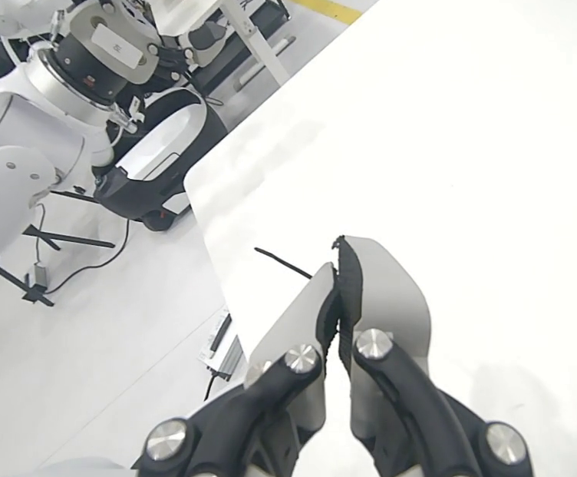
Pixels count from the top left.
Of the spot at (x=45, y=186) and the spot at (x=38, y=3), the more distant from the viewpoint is the spot at (x=38, y=3).
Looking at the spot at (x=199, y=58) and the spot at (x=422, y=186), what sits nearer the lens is the spot at (x=422, y=186).
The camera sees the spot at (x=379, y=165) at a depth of 38.7cm.
